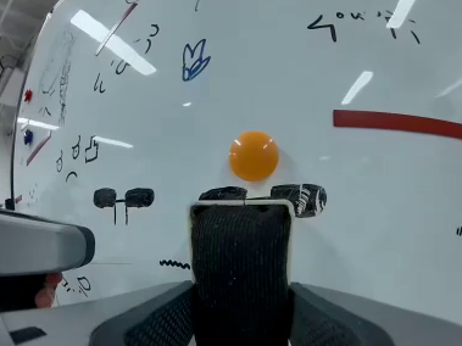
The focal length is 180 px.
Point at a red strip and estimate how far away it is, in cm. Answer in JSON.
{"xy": [343, 117], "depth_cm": 9.8}
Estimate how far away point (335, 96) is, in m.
0.098
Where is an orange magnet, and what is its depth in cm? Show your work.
Location: (254, 156)
Opposite edges: (229, 156), (278, 156)
Span in pixels = 278 - 229 = 49 px
Physical span ≈ 2.8 cm
Depth = focal length × physical span / span in pixels = 180 × 2.8 / 49 = 10.3 cm
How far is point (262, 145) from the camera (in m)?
0.102
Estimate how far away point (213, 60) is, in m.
0.118
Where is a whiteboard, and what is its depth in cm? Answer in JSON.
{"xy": [150, 46], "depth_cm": 13.4}
